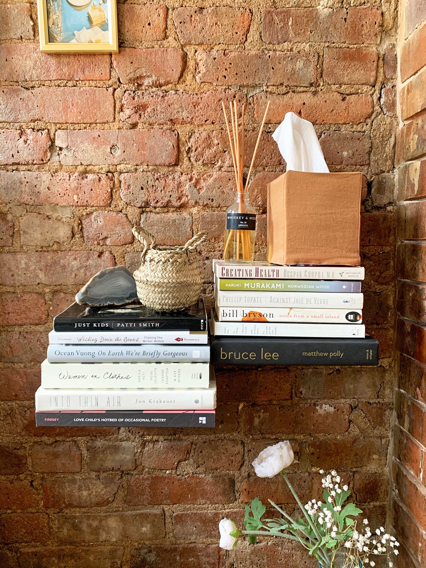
**Give me the range from the camera to the glass bottle at pixel (240, 230). [inches] A rough figure will do. Tell me briefly.**
That's 31 inches.

**Is the white book at pixel (127, 398) set back farther from the camera than the red brick at pixel (176, 107)?**
no

**Hey, which is nearer the camera, the black book at pixel (129, 418) or point (105, 189)? Tell me briefly.**
The nearer one is the black book at pixel (129, 418).

**What's the depth of the woven seagrass basket at pixel (168, 273) in this frame in inches? A rough figure will do. Tell me briefly.**
It's roughly 28 inches from the lens.

**What's the distance to point (152, 292) from the camera position in inches? A rough figure will do. Tell me briefly.**
Its depth is about 28 inches.

**camera to point (263, 21) distance pls
[inches] A rough figure will do. Tell me briefly.**
It's about 33 inches away.

**So how far away from us is point (245, 287) in this picture in inches? A rough figure will do. Tell me briefly.**
That's 29 inches.

**I'd like to know the distance between the woven seagrass basket at pixel (168, 273) and the glass bottle at pixel (240, 230). [inches] A rough figure will do. Tell me briefly.**
roughly 5 inches

